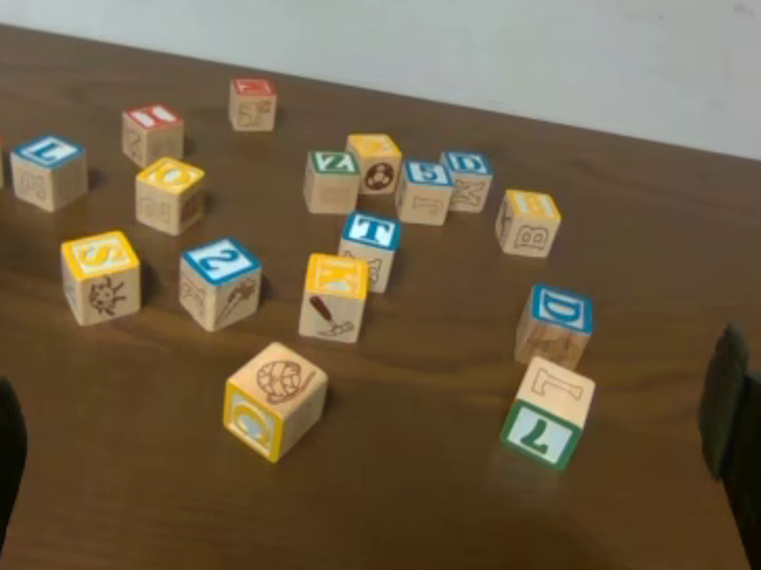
Query: From the wrist camera, does the pale block at 220,266 show up left or right of the gripper?
Result: Left
Query: Estimate how much forward motion is left before the fingertips come level with the pale block at 220,266.
Result: About 21.2 centimetres
